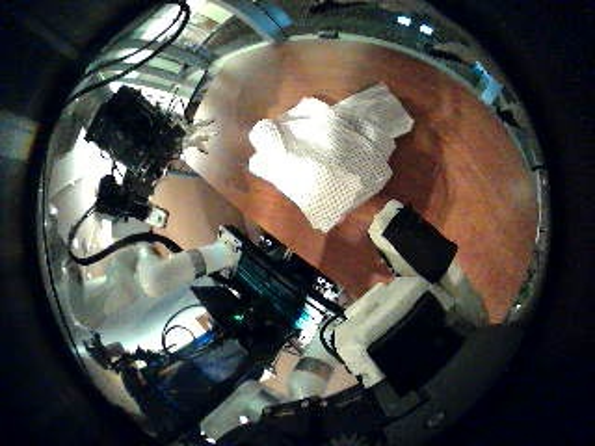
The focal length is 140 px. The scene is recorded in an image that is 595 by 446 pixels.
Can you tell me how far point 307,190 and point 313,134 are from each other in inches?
4.17

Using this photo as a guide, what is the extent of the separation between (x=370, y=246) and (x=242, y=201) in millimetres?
338

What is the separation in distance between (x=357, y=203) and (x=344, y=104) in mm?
206

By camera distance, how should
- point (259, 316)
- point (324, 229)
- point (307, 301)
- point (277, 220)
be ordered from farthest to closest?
point (259, 316) → point (307, 301) → point (277, 220) → point (324, 229)

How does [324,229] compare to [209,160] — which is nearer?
[324,229]

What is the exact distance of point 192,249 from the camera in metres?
0.386

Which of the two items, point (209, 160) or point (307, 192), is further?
point (209, 160)

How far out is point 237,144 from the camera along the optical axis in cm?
38.0

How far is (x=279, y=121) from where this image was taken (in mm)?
249

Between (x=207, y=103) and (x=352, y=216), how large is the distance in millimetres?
770

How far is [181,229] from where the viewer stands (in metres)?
2.335

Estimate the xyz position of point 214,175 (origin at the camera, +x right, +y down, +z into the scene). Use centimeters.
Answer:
(-27.2, -15.4, 44.0)

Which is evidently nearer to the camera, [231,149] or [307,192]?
[307,192]

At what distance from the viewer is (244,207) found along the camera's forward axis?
0.383 m

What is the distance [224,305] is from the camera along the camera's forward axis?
0.440 m

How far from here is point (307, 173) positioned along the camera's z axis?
21.8cm

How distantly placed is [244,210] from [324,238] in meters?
0.234

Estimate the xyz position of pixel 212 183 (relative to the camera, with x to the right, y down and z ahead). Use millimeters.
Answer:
(-282, -129, 448)

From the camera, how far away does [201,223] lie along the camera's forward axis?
1.877 m

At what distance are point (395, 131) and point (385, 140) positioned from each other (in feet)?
0.124

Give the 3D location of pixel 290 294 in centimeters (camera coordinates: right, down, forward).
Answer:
(-0.6, 23.1, 40.2)

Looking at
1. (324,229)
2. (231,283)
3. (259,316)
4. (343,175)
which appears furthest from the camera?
(231,283)

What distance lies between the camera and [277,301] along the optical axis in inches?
16.84
